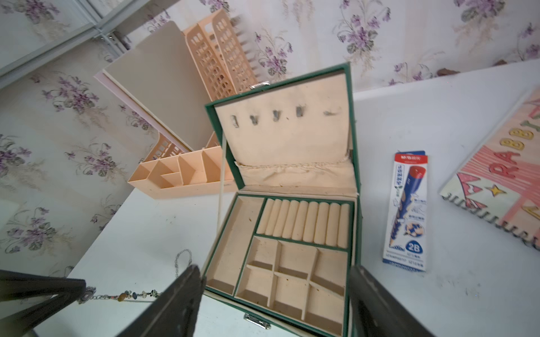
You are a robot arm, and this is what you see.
### Splitting the photo into two halves along a vertical line through the gripper, is the notebook found in the right or left part?
right

### Which of the notebook or the lid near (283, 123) does not have the other one to its right, from the camera's view?
the notebook

### In top-left-origin pixel coordinates, would checking whether the y of the lid is below the y of the notebook numerically return true?
yes

